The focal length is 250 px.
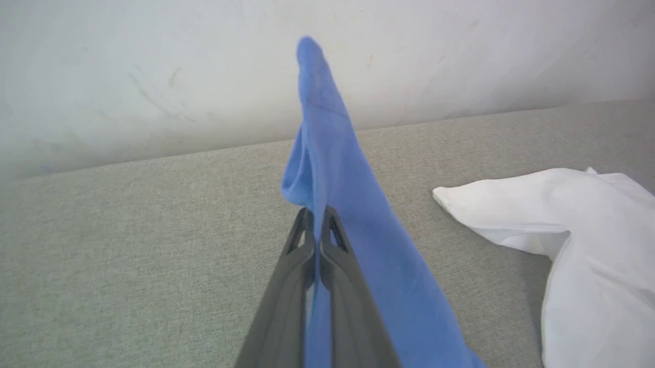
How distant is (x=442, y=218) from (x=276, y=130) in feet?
0.867

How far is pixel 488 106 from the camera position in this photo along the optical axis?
16.50 inches

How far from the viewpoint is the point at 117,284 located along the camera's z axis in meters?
0.178

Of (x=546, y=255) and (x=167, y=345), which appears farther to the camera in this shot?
(x=546, y=255)

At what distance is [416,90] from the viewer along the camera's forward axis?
359 millimetres

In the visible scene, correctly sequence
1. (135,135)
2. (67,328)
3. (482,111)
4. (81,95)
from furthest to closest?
(482,111)
(135,135)
(81,95)
(67,328)

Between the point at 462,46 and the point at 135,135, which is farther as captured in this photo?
the point at 135,135

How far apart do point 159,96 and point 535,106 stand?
1.971 feet

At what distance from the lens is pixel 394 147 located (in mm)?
293

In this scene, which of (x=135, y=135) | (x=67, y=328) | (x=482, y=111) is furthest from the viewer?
(x=482, y=111)

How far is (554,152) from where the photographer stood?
1.057 ft

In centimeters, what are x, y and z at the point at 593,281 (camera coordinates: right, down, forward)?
(21.7, 8.3, 19.1)

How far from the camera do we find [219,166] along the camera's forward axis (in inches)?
9.84

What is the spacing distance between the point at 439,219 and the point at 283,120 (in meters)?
0.250

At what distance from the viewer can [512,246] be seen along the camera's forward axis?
0.225m

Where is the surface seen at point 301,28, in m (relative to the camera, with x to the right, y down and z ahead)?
(-0.025, -0.151, 0.250)

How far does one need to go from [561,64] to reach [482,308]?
0.397 m

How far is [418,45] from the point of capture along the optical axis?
0.951 feet

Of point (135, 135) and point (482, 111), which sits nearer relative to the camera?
point (135, 135)

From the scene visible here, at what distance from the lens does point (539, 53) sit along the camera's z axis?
332 millimetres

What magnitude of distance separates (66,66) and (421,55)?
1.264ft

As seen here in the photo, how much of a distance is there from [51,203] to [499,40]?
0.502 meters

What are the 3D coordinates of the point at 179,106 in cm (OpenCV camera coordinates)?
(-18.4, -9.1, 31.4)
